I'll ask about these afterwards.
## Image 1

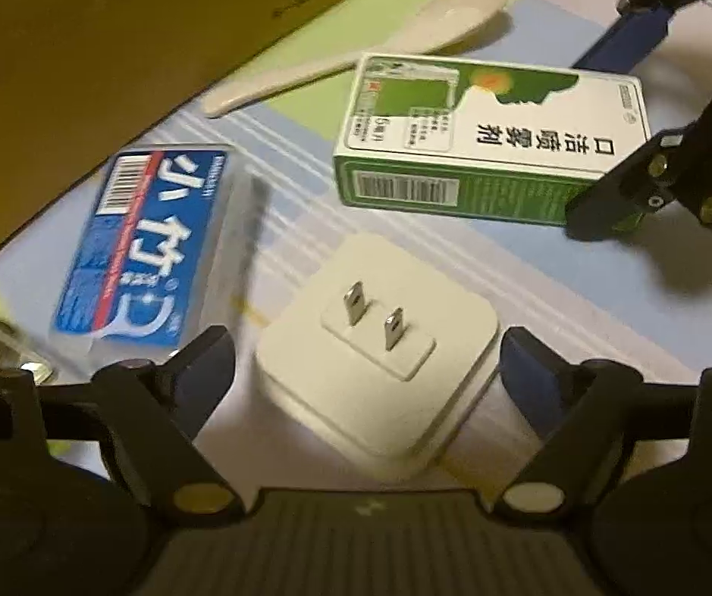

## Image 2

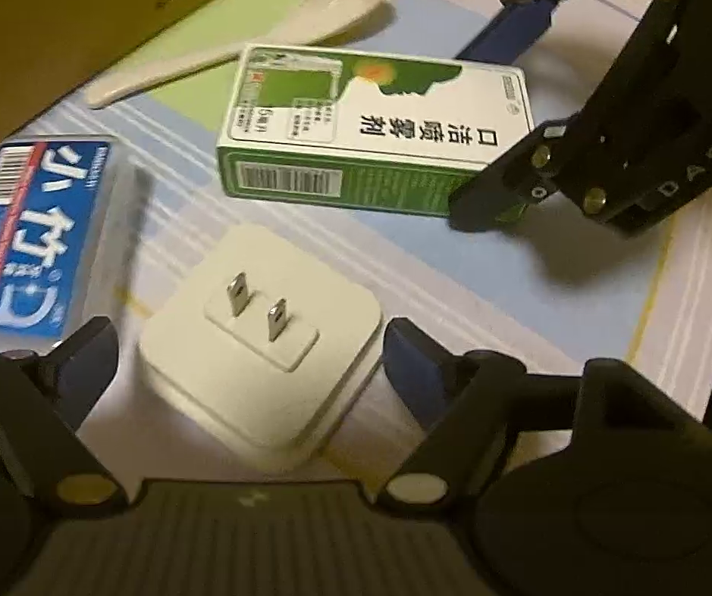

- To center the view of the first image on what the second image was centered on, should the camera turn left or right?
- Right
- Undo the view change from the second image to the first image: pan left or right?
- Right
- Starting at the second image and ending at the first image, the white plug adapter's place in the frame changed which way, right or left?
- Right
